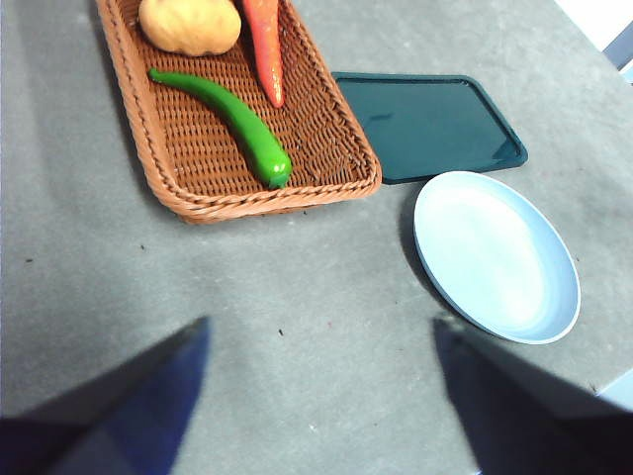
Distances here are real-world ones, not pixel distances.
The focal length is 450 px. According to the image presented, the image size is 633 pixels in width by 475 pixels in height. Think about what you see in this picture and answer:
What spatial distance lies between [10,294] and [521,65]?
77.2cm

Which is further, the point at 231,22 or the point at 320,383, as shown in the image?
the point at 231,22

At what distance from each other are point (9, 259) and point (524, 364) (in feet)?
1.058

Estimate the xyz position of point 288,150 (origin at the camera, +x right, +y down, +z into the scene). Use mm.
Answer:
(-34, -84, 431)

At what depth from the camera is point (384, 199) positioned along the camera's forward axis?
46.5 cm

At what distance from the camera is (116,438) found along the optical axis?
0.082m

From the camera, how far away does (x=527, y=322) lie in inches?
17.77

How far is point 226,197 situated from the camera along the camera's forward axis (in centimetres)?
31.0

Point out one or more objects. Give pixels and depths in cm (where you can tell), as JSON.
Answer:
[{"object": "dark green tray", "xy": [427, 124], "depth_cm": 55.7}, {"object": "long green pepper", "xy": [231, 117], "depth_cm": 39.6}, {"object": "brown wicker basket", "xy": [188, 192]}]

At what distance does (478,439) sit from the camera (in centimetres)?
10.5

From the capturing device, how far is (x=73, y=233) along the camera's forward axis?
0.324 meters

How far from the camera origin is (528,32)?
2.746ft

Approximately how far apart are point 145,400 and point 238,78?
418 mm

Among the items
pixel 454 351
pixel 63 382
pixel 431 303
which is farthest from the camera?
pixel 431 303

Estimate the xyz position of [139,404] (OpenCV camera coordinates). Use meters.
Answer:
(-0.037, 0.033, 0.090)

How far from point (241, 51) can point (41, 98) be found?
0.654 ft

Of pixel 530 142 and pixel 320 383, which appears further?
pixel 530 142

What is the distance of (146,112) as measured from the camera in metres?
0.329
